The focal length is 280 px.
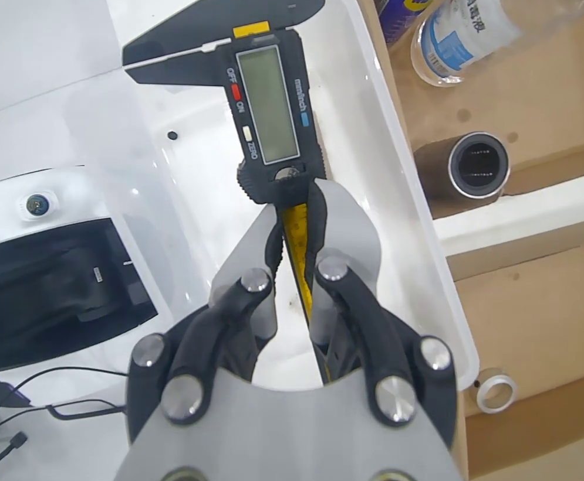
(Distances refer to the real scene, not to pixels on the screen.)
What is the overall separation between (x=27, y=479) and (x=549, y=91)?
2.07 metres

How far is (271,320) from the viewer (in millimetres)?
94

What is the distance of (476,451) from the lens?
29.6cm

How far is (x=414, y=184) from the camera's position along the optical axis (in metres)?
0.19

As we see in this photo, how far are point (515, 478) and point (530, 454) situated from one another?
1.27 inches

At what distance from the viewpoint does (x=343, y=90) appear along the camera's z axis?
0.25 metres

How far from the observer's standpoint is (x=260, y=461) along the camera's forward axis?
54mm

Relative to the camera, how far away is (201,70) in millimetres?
105

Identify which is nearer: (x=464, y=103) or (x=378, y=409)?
(x=378, y=409)

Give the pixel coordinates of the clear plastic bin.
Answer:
(388,103)

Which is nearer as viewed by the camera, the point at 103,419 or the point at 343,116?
the point at 343,116

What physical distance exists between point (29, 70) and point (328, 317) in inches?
50.27

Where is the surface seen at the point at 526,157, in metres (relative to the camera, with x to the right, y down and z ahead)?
(0.242, -0.084, 0.270)

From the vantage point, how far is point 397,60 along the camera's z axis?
0.807 feet

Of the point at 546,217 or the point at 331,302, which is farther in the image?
the point at 546,217

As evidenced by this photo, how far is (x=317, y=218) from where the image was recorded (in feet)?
0.35

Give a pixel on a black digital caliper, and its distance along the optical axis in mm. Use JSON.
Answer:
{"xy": [267, 103], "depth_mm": 99}

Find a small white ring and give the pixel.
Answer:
(494, 390)

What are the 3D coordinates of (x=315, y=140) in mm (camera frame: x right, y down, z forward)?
(10, -39, 107)

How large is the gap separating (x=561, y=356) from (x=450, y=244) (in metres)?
0.21
